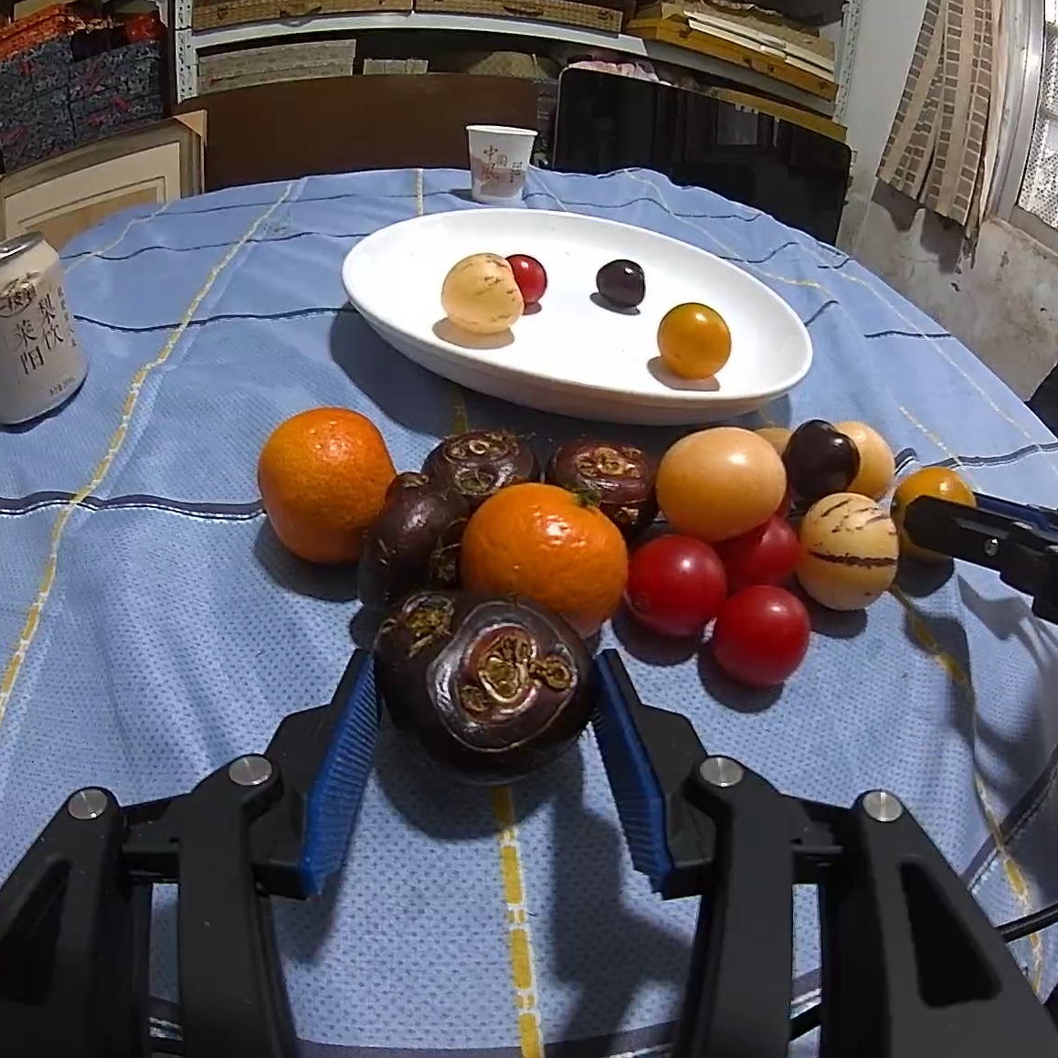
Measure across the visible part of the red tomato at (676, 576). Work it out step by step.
True size ≈ 2.9 cm
Edges: (669, 636), (682, 535)
Apparent size = √((682 - 669)² + (636 - 535)²) = 102 px
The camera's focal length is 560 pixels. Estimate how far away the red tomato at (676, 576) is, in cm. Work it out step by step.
Depth = focal length × true size / apparent size = 560 × 2.9 / 102 = 15.9 cm
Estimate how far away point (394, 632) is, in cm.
11.4
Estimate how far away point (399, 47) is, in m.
1.018
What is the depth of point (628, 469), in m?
0.185
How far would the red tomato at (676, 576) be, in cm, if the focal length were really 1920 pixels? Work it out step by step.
Depth = focal length × true size / apparent size = 1920 × 2.9 / 102 = 54.6 cm
